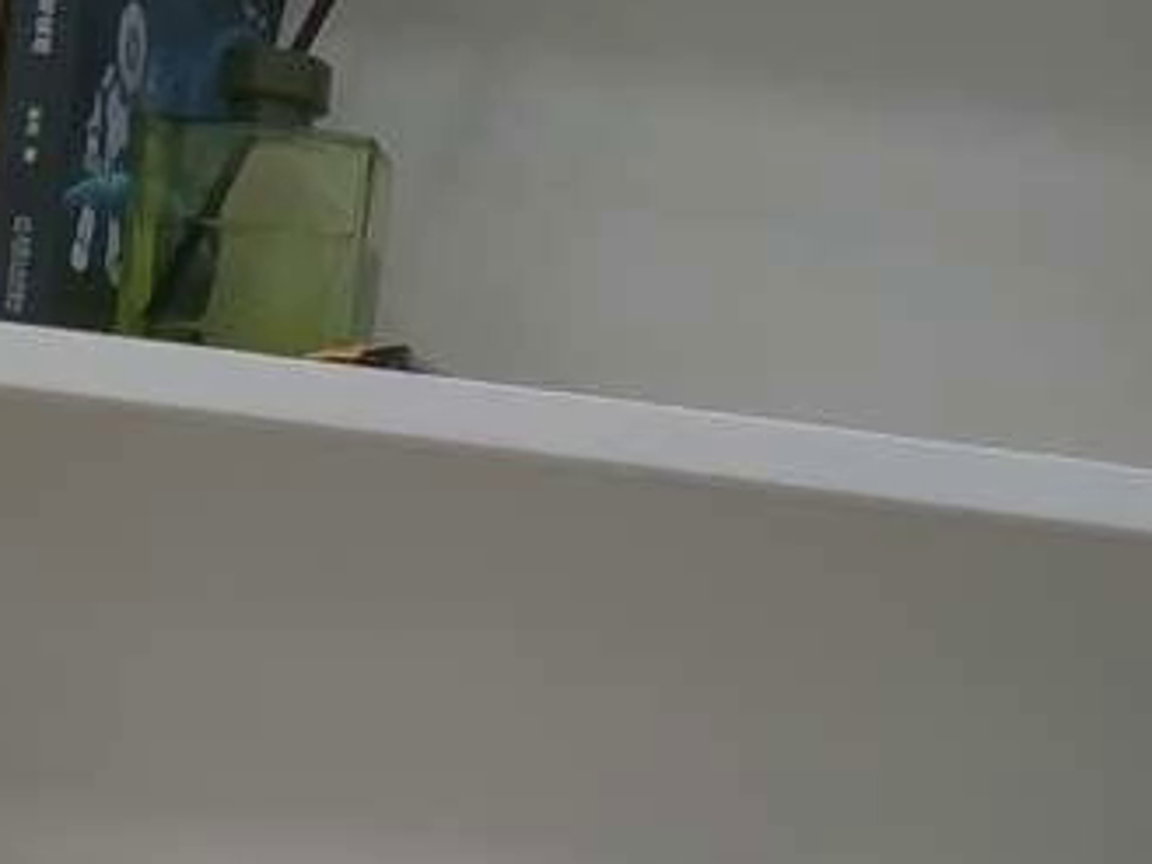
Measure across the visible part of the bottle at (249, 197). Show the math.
Physical size: about 9.4 cm
Edge pixels: (130, 183), (384, 213)
Size in pixels = sqrt((384 - 130)^2 + (213 - 183)^2) = 256 px
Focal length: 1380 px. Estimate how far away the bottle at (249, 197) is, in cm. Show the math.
Depth = focal length * physical size / size in pixels = 1380 * 9.4 / 256 = 50.7 cm
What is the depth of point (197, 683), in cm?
65.1
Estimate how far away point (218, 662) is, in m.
0.650
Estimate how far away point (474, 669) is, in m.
0.648
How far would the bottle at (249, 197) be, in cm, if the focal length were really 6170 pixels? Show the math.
Depth = focal length * physical size / size in pixels = 6170 * 9.4 / 256 = 226.6 cm
